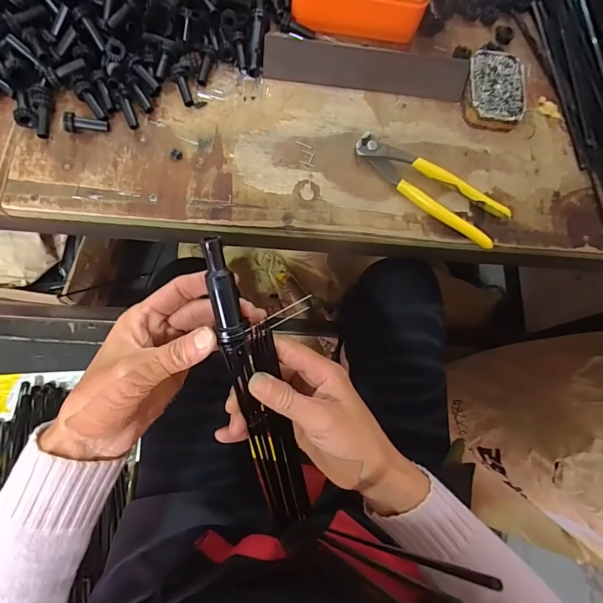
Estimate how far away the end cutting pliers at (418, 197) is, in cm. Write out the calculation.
Edges: (366, 132), (505, 218)
Real span across the line of sight: about 16.5 cm
Span in the image = sqrt((505 - 366)^2 + (218 - 132)^2) = 163 px
Focal length: about 390 px
Distance from the camera = focal length * real span / span in the image = 390 * 16.5 / 163 = 39.5 cm
